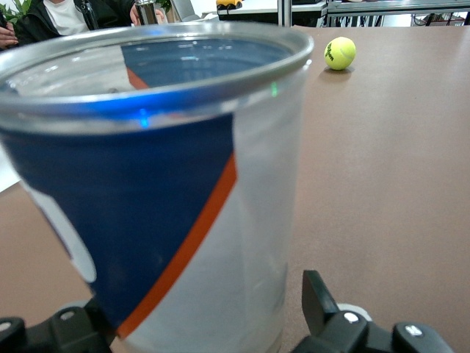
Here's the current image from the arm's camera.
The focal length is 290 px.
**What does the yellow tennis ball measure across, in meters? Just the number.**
0.068

